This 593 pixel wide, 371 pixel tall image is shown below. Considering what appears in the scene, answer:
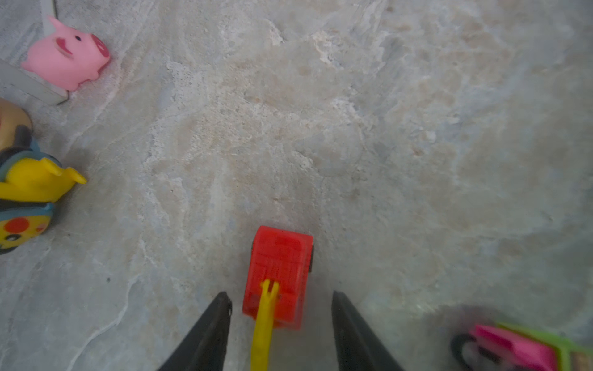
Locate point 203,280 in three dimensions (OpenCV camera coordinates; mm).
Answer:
(-44, 51, 119)

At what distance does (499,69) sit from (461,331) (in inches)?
5.43

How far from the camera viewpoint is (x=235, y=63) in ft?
0.487

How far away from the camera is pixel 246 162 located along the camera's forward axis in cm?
13.1

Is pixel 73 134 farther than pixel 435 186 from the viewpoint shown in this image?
Yes

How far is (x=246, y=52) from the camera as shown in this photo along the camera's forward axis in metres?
0.149

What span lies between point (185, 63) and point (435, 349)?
0.221 m

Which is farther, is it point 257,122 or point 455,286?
point 257,122

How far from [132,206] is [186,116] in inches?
2.60

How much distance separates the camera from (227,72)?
0.148m

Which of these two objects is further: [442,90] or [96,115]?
[96,115]

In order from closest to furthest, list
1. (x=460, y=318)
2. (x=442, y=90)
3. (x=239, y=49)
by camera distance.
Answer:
(x=460, y=318) → (x=442, y=90) → (x=239, y=49)

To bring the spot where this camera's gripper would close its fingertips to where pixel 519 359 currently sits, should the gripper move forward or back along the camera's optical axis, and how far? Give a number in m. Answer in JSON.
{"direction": "back", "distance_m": 0.019}

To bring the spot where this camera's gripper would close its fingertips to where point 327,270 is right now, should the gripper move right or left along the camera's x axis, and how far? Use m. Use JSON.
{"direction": "right", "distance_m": 0.026}

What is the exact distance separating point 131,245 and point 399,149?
0.171 meters

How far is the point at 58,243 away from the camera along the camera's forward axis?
0.446ft

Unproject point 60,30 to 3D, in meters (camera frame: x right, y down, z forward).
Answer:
(-0.151, -0.100, 0.142)

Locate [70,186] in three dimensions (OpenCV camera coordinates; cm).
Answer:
(-13.8, 0.1, 13.7)

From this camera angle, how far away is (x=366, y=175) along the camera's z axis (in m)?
0.119

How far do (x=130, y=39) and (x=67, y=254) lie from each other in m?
0.156

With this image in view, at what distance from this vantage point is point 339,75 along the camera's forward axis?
0.445ft

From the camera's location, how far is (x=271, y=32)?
0.493 feet

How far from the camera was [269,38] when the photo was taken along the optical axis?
0.149 m

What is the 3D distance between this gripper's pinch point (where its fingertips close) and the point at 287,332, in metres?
0.025

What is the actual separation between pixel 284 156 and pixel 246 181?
0.090ft

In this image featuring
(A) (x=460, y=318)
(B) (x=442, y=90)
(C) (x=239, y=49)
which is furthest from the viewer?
(C) (x=239, y=49)

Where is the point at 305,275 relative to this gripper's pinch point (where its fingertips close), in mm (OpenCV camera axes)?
(13, -12, 1)
